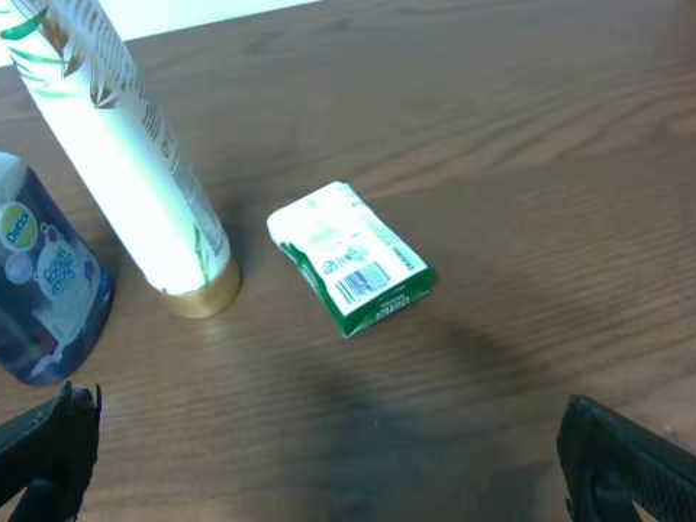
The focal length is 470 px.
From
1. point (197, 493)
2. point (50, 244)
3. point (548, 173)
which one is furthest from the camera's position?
point (548, 173)

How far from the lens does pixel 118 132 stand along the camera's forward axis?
6.92 inches

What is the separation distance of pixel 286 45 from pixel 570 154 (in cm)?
30.3

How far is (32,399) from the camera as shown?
0.242 meters

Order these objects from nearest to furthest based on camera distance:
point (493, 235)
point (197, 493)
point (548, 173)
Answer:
point (197, 493) → point (493, 235) → point (548, 173)

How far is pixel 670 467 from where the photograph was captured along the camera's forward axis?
6.7cm

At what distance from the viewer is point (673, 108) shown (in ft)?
1.131

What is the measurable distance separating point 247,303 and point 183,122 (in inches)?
8.51

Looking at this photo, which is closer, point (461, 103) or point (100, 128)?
point (100, 128)

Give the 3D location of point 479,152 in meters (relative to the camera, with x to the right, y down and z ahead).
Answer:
(0.092, -0.076, 0.335)

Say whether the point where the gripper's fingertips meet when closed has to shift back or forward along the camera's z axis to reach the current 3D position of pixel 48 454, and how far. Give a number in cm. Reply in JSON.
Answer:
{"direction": "back", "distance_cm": 1.7}

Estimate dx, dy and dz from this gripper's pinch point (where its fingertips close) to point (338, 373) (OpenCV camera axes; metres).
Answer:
(0.000, 0.022, 0.140)

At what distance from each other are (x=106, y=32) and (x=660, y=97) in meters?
0.372

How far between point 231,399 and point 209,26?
1.518ft

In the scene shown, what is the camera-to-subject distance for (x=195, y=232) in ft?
0.744

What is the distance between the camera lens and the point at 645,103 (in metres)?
0.352

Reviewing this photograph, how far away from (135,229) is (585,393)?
217 mm

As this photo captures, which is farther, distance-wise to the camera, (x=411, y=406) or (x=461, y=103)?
(x=461, y=103)

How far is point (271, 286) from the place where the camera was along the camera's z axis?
0.275 metres

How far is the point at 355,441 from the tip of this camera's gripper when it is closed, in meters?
0.127

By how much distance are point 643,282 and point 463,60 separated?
25.8 centimetres

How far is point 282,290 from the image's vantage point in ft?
0.893

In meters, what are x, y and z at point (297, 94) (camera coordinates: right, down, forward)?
(-0.044, -0.146, 0.411)

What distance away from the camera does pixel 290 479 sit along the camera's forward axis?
204mm

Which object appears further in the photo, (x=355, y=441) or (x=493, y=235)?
(x=493, y=235)

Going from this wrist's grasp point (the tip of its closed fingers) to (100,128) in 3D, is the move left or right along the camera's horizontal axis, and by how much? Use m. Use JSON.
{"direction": "left", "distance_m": 0.088}

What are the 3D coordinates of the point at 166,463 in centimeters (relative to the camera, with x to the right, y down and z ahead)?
(-8.4, 9.3, 21.3)
